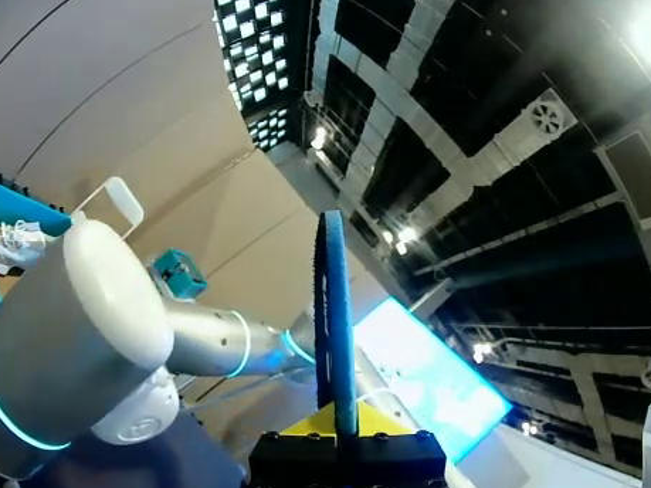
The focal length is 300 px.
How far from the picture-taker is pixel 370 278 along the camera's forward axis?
2248 mm

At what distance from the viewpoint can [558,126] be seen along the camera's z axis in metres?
2.856

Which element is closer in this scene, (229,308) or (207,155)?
(229,308)

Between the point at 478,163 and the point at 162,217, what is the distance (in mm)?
4537

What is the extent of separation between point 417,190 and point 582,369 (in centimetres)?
527.6

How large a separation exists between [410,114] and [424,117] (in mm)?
314

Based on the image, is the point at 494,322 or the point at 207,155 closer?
the point at 207,155

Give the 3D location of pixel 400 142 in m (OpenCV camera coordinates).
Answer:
(1.450, -2.066, 5.653)

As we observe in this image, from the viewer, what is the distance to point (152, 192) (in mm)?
2308

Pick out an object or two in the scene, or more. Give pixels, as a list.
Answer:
- insole (334, 309)

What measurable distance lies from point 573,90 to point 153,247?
4.901 metres

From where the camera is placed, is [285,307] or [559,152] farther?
[559,152]

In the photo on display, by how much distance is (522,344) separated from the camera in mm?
5440

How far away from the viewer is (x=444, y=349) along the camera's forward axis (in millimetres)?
1490

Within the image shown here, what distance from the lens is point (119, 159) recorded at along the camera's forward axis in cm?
188.3

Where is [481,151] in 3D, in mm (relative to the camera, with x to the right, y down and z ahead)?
(2432, -1575, 4196)

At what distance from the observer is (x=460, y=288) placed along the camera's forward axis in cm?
652.6

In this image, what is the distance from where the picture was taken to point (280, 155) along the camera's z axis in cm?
880.3
